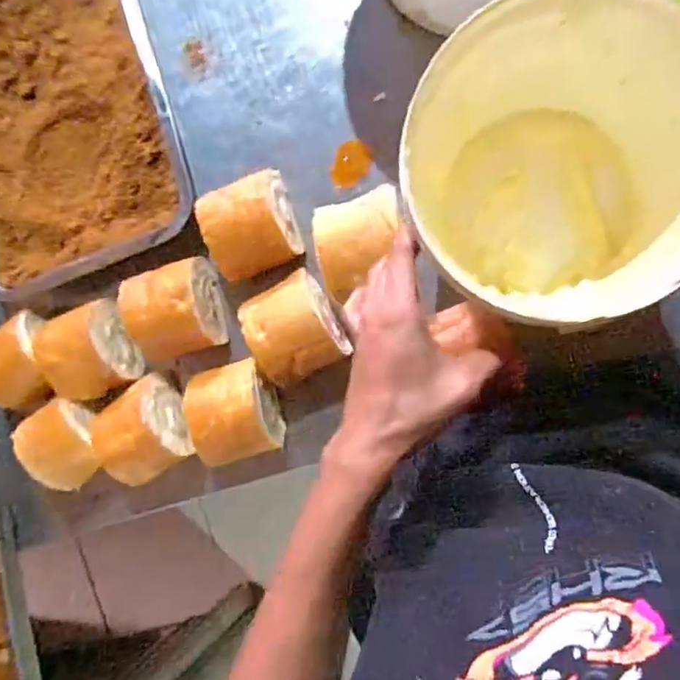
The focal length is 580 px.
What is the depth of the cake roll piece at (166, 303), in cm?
56.0
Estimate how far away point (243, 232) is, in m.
0.509
